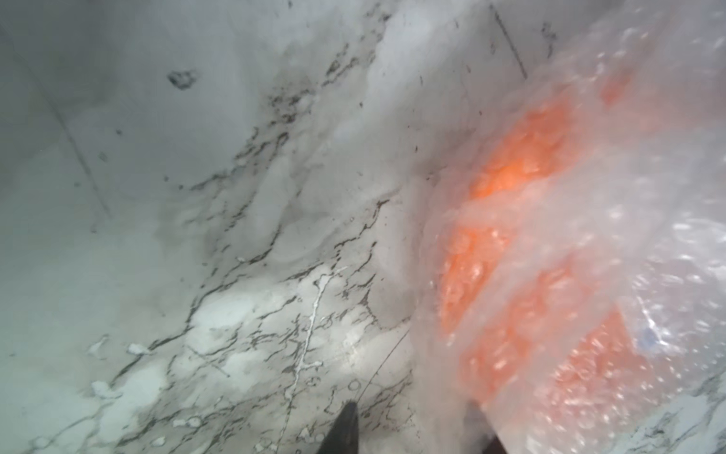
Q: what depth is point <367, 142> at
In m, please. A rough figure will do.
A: 0.12 m
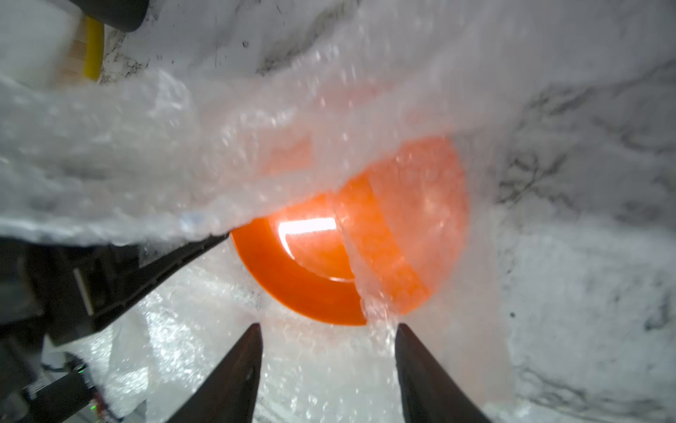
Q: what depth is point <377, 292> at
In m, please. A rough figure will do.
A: 0.18 m
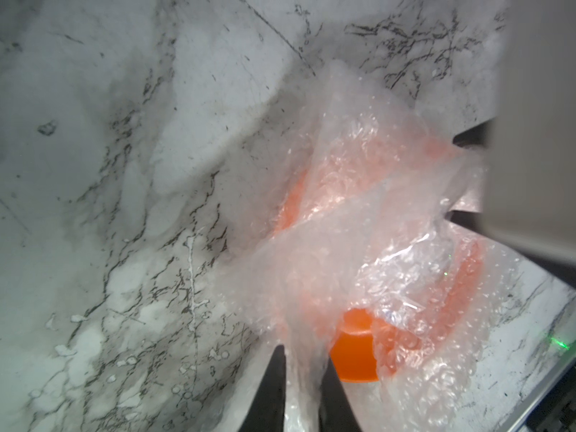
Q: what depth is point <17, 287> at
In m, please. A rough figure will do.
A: 0.12 m
